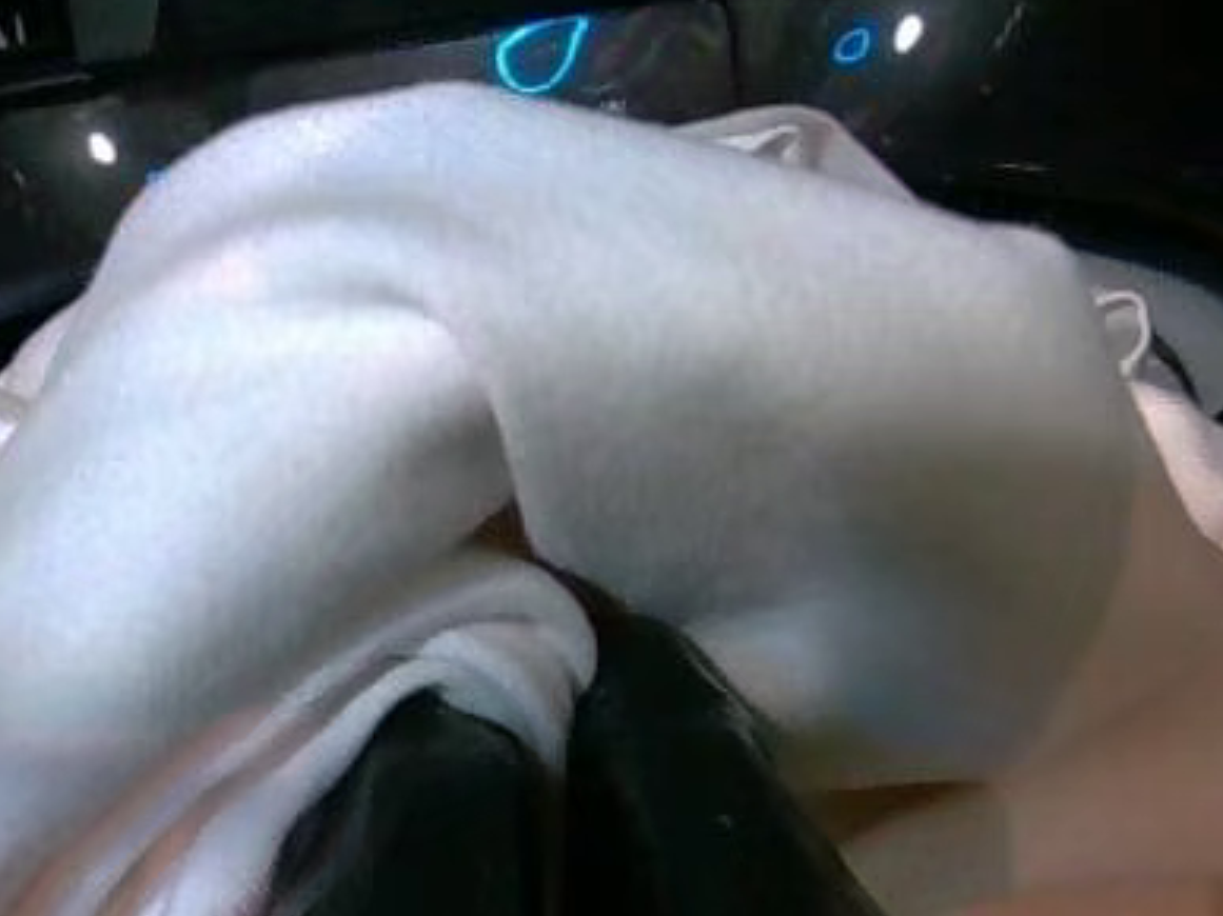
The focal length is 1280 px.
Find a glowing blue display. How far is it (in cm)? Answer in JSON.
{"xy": [526, 52], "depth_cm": 42.3}
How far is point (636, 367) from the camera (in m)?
0.075
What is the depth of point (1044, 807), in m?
0.101
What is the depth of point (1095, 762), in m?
0.101
